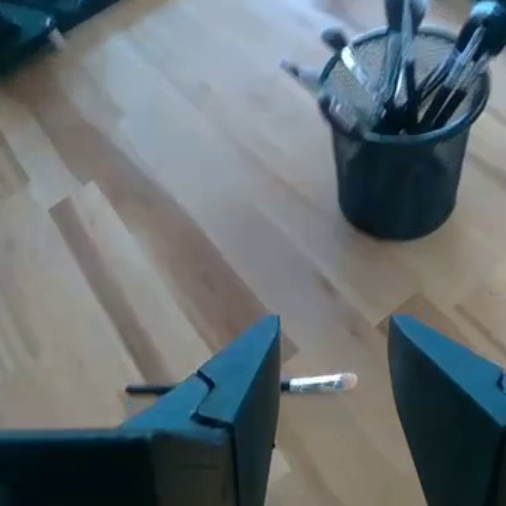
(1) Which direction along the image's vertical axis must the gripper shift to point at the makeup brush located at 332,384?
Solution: down
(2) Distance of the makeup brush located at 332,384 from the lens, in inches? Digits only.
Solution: 10.5
